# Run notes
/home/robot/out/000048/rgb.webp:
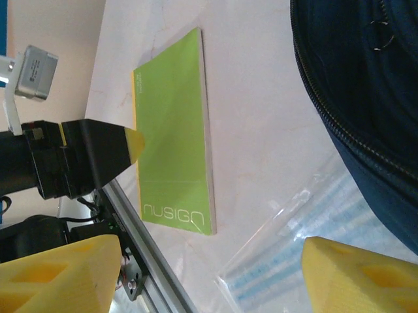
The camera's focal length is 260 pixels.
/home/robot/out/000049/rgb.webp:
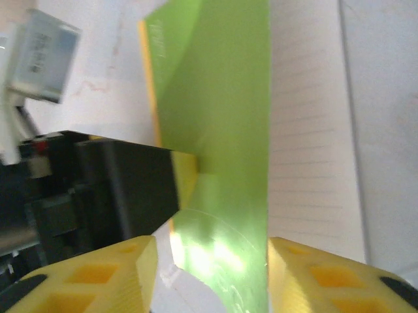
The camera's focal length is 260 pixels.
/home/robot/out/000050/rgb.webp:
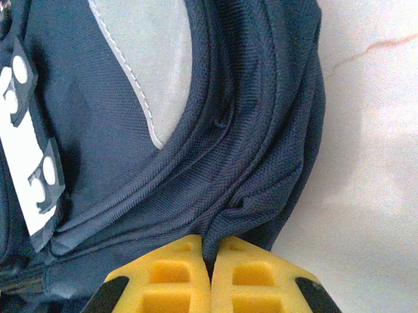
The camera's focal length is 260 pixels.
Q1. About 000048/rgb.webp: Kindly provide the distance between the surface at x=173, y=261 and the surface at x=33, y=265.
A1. about 26.0 cm

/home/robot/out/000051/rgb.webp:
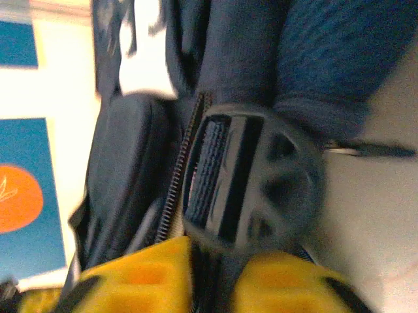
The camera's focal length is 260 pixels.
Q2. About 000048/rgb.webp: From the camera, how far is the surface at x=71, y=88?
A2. about 55.0 cm

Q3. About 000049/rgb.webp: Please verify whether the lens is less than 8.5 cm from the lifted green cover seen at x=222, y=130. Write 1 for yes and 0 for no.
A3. 0

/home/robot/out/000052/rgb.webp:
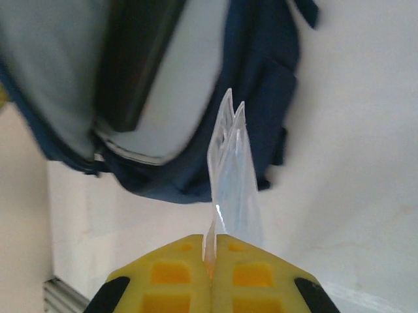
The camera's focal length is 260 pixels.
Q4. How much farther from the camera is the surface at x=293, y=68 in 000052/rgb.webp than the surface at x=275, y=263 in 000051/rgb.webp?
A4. 15.2 cm

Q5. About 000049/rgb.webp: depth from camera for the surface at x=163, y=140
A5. about 21.6 cm

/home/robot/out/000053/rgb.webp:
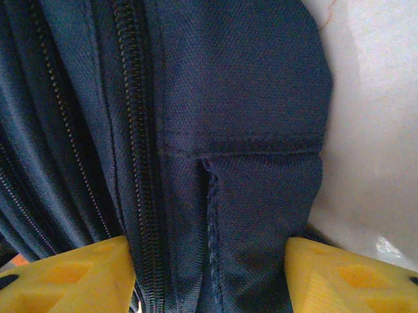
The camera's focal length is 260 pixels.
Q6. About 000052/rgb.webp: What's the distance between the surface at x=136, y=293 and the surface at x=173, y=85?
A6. about 26.7 cm

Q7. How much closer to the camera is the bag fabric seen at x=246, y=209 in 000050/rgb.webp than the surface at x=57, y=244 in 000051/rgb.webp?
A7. 59.7 cm

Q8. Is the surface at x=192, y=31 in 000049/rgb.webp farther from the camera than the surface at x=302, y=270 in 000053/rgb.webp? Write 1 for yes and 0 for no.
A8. 1

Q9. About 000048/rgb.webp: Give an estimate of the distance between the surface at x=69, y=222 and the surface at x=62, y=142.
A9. about 30.3 cm

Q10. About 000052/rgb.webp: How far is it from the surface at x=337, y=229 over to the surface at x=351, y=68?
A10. about 13.7 cm

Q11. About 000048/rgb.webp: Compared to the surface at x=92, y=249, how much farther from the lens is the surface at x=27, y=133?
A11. about 12.8 cm

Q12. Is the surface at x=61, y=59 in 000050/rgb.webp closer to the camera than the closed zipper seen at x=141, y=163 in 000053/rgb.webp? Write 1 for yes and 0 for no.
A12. 0

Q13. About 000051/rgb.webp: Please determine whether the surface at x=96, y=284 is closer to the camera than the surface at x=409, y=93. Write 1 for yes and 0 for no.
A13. 1

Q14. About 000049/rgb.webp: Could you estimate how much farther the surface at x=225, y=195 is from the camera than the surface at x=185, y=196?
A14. about 2.5 cm

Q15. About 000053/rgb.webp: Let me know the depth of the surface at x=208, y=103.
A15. about 6.6 cm

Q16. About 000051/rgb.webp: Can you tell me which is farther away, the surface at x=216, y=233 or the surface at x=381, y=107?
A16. the surface at x=381, y=107

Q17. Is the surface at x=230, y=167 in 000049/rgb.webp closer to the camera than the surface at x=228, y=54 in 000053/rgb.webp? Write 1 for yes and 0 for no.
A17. 0

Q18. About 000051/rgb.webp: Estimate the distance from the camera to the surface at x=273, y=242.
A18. about 6.6 cm

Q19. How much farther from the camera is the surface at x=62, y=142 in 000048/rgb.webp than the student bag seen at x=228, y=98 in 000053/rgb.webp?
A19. 15.5 cm

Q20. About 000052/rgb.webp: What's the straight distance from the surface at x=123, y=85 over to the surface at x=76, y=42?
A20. about 6.4 cm

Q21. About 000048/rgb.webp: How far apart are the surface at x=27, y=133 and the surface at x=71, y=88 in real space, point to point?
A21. about 39.7 cm

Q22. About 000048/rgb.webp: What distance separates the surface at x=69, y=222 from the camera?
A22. about 46.4 cm

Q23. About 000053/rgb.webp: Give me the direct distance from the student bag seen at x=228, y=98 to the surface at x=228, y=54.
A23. about 1.1 cm

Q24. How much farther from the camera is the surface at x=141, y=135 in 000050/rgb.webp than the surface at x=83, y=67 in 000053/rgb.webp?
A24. 2.5 cm

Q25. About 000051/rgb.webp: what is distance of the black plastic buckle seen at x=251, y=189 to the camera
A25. about 7.6 cm

